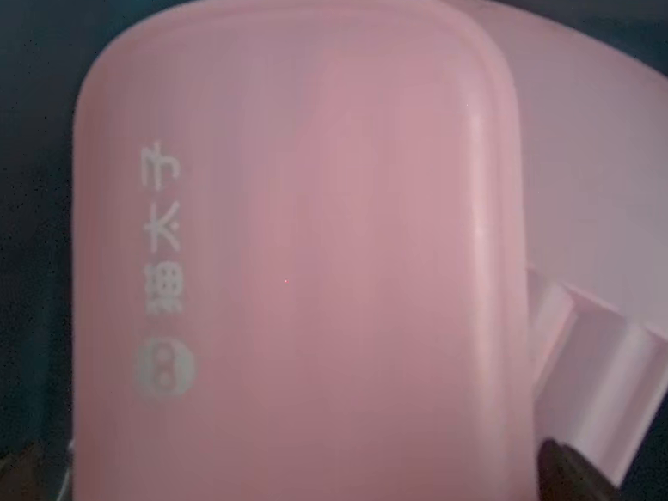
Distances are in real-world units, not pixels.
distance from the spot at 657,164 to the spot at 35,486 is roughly 0.11m
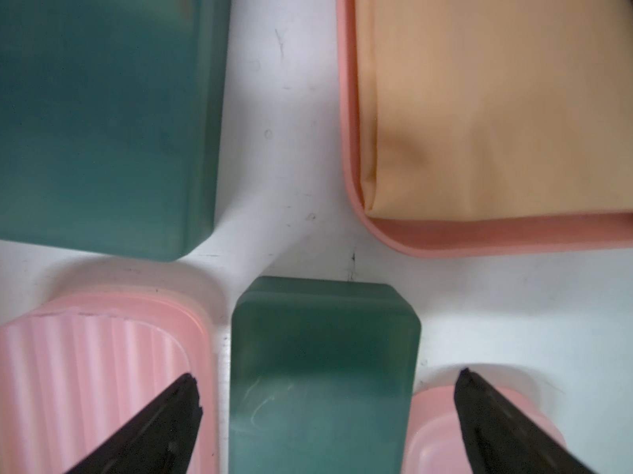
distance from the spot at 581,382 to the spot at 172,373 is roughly 0.19m
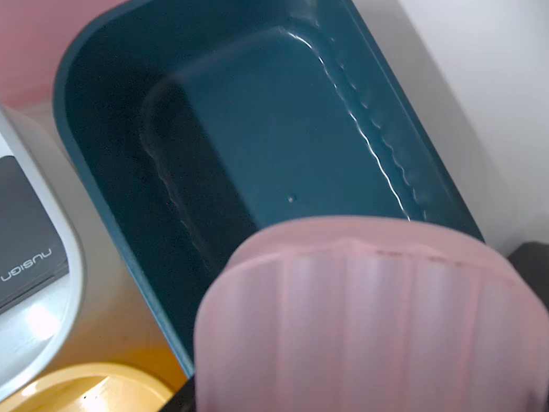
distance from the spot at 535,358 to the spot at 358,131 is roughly 0.20m
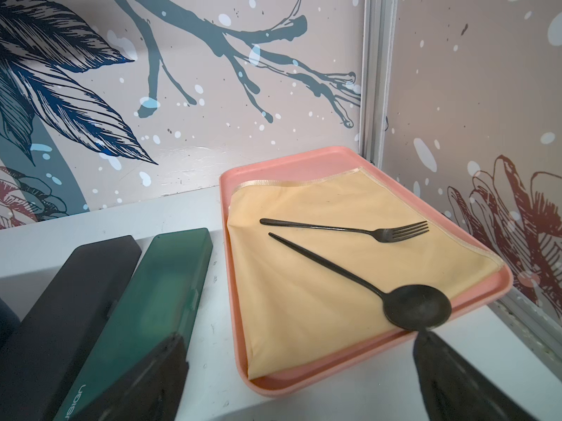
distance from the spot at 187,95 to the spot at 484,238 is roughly 0.52m
